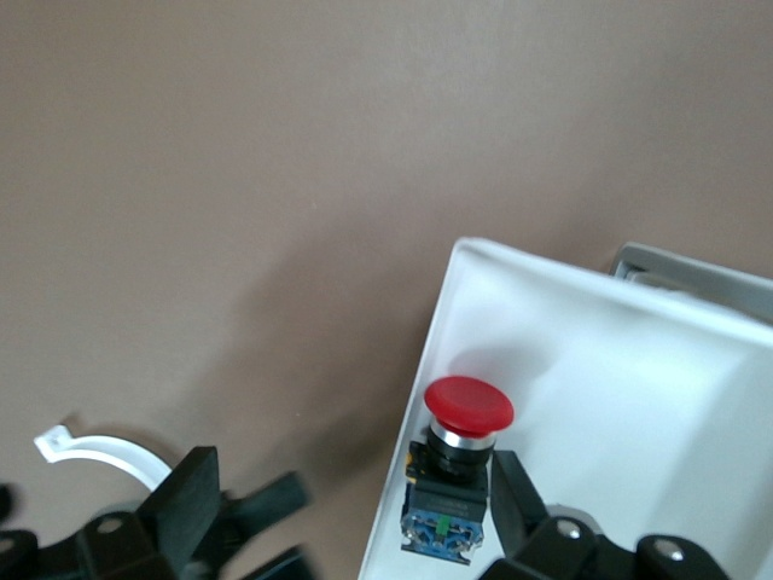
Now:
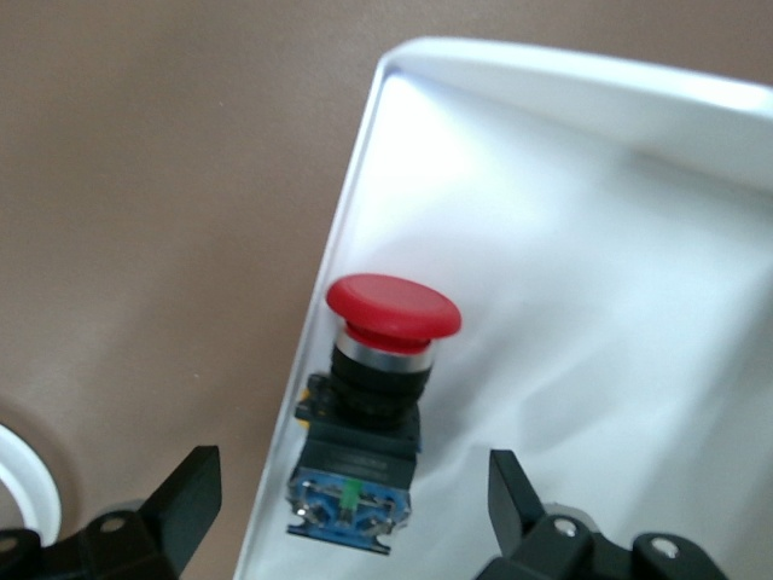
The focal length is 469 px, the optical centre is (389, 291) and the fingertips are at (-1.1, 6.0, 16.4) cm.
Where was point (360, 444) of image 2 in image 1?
[449, 493]
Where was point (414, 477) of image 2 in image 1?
[485, 515]
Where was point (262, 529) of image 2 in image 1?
[376, 545]
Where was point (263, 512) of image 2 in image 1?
[378, 533]
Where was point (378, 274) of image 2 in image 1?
[456, 377]
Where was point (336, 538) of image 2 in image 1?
[433, 553]
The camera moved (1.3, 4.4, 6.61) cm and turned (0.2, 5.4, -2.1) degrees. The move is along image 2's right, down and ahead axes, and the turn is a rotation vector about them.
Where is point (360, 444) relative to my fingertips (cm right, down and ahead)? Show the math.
In image 1: (449, 493)
Lens distortion: small
With the camera's turn undone = (449, 493) rotated by (-0.2, -5.4, 2.1) degrees = (397, 495)
Parallax in y = 495 - 444 = 51 px
Pixels from centre = 495 - 291 = 204 px
Depth = (focal length × move down - pixels from centre × move ahead) / parallax = (469 × 4.4 - 204 × 6.61) / 51 = (2063.6 - 1348.44) / 51 = 715.16 / 51 = 14.0 cm
Right of the camera = (x - centre x) × depth / focal length = (360 - 389) × 14.0 / 469 = -0.9 cm
Down from the camera = (y - centre y) × depth / focal length = (444 - 291) × 14.0 / 469 = 4.6 cm
Offset = (right, down, depth) - fingertips = (-0.9, 4.6, 14.0) - (-1.1, 6.0, 16.4) = (0.2, -1.4, -2.4) cm
Would closing now pinch that exact spot? maybe
